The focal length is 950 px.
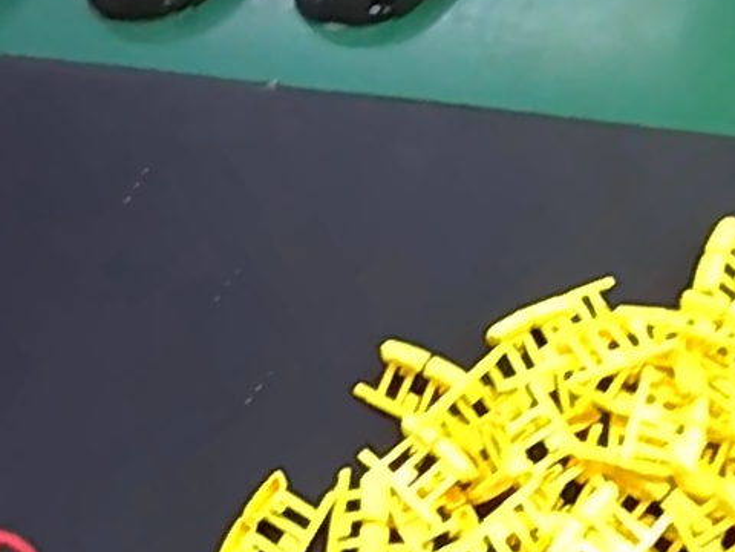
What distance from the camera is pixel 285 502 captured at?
13.74 inches

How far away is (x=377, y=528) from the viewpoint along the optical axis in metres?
0.34

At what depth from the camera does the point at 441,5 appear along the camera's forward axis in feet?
1.59

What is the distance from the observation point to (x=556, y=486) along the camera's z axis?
0.34 meters

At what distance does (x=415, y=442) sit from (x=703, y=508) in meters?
0.10

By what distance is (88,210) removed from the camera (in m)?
0.44

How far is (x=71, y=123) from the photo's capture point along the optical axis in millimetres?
442

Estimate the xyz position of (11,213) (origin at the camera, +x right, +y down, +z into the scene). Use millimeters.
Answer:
(-155, -28, 433)

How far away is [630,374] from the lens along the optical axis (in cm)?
35.0

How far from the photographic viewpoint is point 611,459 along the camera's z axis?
337mm

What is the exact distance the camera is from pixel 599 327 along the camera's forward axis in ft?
1.18

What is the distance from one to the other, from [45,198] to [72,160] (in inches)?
0.82

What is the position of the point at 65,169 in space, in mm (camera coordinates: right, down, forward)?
(-134, -49, 438)

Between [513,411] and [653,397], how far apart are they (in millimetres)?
51

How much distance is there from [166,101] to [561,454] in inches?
9.44

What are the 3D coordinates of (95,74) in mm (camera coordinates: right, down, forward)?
(-125, -95, 451)
